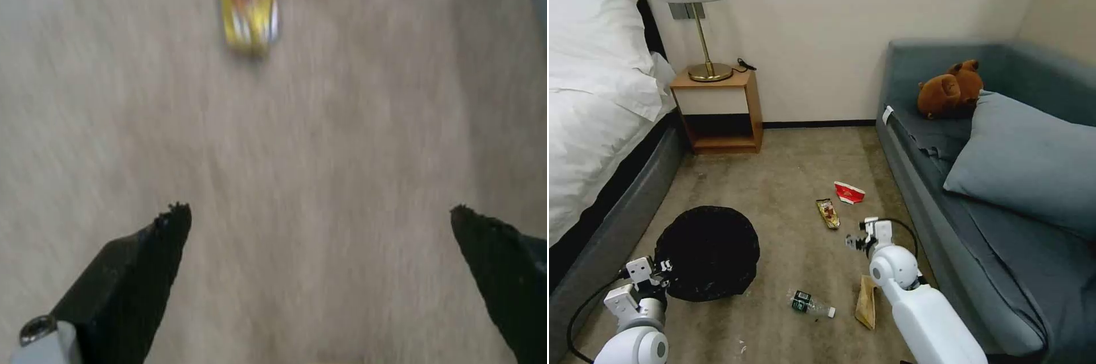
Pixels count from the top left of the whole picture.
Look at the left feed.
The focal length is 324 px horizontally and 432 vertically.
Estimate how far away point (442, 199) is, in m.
0.351
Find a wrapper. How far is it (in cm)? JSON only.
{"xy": [248, 10], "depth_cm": 38.7}
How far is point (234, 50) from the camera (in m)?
0.389
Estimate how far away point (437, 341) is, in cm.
30.9
